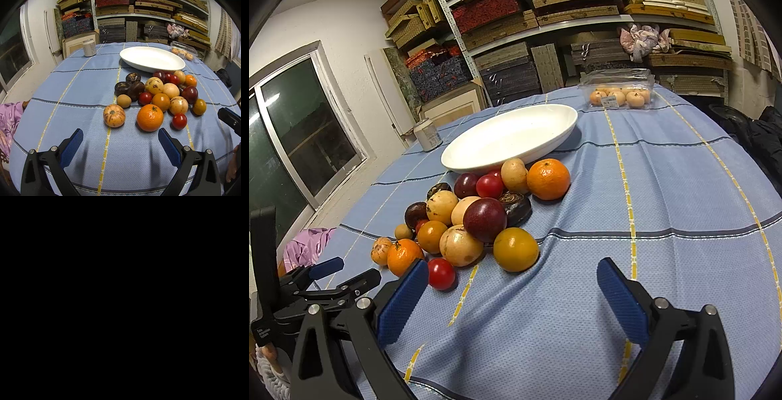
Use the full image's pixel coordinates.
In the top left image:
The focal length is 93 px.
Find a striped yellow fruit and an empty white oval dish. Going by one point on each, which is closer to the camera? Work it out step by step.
Striped yellow fruit: at (114, 115), depth ≈ 14.9 cm
Empty white oval dish: at (152, 58), depth ≈ 35.1 cm
Compare the depths: 14.9 < 35.1
Answer: striped yellow fruit
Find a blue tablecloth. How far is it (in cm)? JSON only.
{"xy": [75, 93], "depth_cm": 23.4}
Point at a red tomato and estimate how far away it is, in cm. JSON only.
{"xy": [179, 121], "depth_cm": 13.6}
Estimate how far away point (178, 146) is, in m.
0.067
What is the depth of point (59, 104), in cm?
21.0
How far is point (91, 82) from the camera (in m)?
0.262
